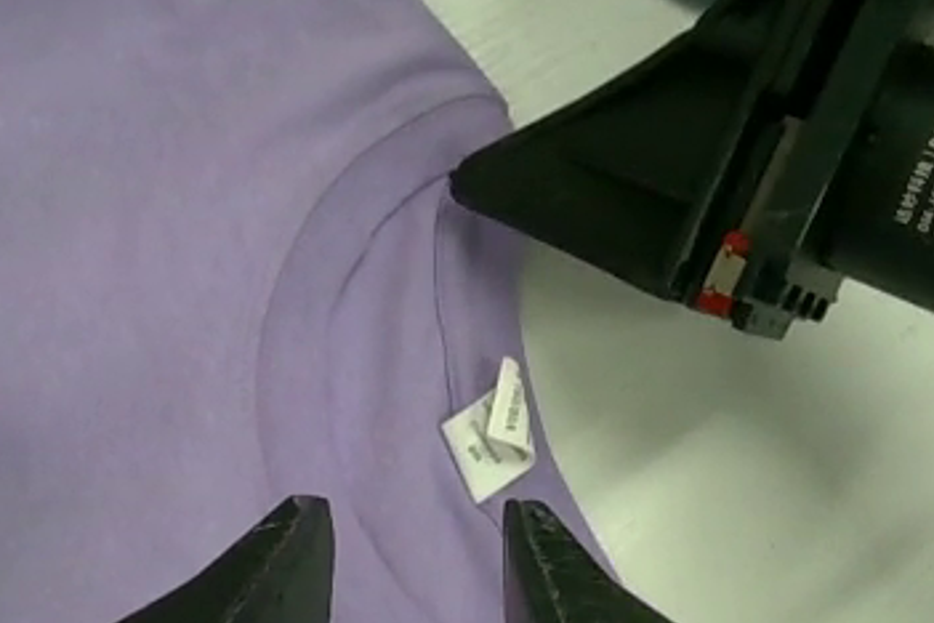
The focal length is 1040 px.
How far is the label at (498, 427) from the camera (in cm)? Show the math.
Physical size ≈ 2.5 cm
Opposite edges: (449, 450), (529, 414)
Size in pixels = √((529 − 449)² + (450 − 414)²) = 88 px
Depth = focal length × physical size / size in pixels = 1040 × 2.5 / 88 = 29.5 cm
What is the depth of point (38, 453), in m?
0.27
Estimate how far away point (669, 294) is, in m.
0.24
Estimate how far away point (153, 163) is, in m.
0.29
